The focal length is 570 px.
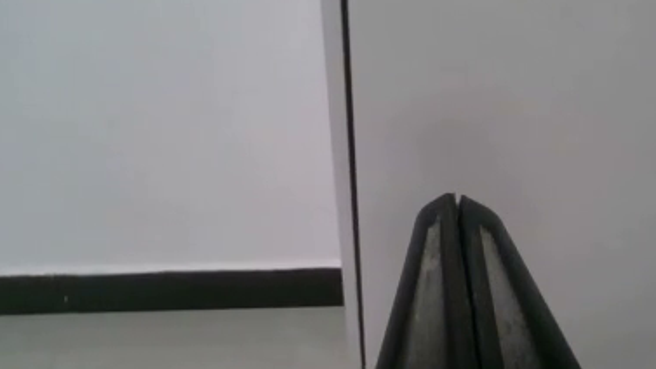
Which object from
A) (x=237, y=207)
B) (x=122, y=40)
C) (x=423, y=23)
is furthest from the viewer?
(x=237, y=207)

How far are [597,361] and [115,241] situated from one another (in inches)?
23.66

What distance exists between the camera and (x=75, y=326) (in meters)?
0.838

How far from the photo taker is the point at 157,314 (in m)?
0.840

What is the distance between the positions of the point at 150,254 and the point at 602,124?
631 millimetres

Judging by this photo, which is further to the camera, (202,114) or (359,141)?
(202,114)

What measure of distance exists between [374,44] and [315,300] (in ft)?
1.901

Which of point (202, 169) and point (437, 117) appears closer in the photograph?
point (437, 117)

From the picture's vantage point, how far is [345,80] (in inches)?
11.17

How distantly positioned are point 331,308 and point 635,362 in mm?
451

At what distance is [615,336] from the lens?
417mm

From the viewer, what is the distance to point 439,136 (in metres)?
0.306

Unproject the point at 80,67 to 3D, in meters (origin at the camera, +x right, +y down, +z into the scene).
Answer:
(-0.245, -0.116, 0.628)

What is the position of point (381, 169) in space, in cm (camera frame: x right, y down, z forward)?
(3.0, -0.8, 31.9)

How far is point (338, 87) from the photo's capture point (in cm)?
28.6

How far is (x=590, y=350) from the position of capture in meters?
0.428

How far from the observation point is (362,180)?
32.4 centimetres

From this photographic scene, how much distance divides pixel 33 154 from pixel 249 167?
0.779ft

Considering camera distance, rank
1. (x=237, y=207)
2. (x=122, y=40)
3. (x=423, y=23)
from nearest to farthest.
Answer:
1. (x=423, y=23)
2. (x=122, y=40)
3. (x=237, y=207)

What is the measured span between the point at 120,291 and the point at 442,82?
2.176 feet

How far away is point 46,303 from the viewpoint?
840 mm

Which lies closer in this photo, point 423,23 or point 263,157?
point 423,23

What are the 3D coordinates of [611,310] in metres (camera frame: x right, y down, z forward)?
(0.212, 0.094, 0.397)
